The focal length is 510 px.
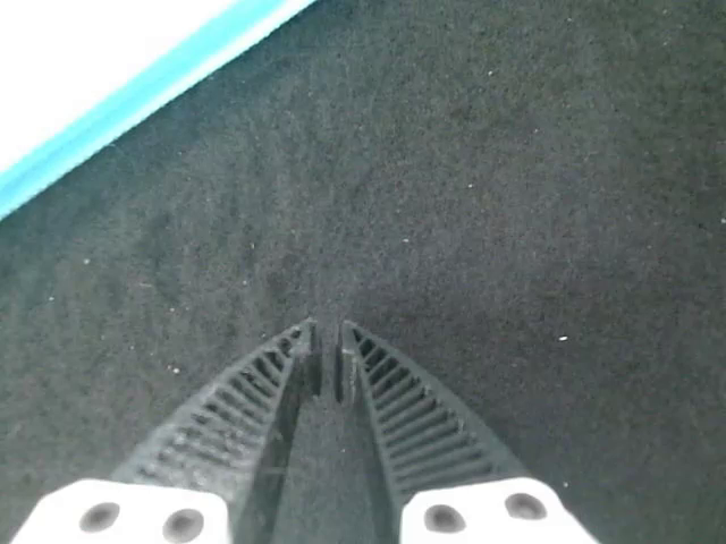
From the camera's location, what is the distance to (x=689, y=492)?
5.42 inches

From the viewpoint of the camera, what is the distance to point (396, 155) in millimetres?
152

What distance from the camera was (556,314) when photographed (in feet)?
0.474

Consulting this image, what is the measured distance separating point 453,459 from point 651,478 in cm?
8.3

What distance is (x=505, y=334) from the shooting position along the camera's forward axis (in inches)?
5.73

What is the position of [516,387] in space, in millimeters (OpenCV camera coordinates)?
(45, 34, 144)

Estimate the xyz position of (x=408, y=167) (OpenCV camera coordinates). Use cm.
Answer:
(1.6, -3.0, 15.2)

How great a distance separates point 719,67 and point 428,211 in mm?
91

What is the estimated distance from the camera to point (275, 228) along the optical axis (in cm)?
15.4

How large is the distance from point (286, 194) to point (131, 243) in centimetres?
5.0

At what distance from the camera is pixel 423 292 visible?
14.9 centimetres

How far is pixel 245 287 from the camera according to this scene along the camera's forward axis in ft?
0.504

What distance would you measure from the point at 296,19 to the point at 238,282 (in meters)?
0.082

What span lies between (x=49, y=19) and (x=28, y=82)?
0.069 ft

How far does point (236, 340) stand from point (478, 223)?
79 millimetres

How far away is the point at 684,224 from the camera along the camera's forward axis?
14.3 centimetres

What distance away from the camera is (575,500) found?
0.141 metres

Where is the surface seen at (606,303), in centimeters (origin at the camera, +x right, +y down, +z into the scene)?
(6.9, 1.0, 14.3)
